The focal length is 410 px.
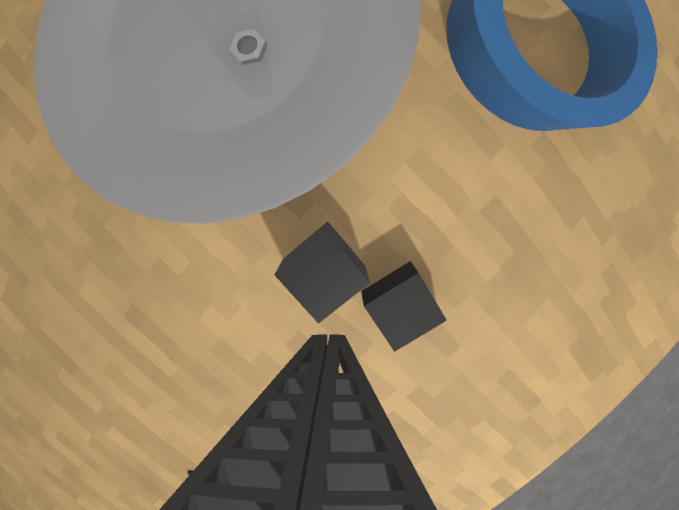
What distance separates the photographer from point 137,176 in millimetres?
199

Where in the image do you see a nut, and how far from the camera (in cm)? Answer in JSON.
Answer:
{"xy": [245, 37], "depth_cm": 18.7}

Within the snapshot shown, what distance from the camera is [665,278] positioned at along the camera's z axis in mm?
226

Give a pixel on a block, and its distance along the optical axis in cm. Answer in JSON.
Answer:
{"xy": [322, 273], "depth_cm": 19.2}

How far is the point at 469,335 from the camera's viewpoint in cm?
23.4

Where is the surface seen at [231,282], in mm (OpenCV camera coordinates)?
(-61, 15, 226)

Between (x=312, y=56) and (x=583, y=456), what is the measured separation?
1512 mm

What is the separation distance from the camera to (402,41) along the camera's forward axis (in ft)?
0.595

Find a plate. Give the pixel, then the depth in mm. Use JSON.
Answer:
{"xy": [183, 86], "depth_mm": 198}

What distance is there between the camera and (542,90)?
157mm

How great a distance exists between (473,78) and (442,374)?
17.0 cm

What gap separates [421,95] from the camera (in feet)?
0.669

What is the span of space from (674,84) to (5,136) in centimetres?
44.1

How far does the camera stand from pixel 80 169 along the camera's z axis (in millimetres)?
193

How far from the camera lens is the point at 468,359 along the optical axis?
0.238m

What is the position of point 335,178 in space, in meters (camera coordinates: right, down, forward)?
(-0.002, -0.040, 0.214)
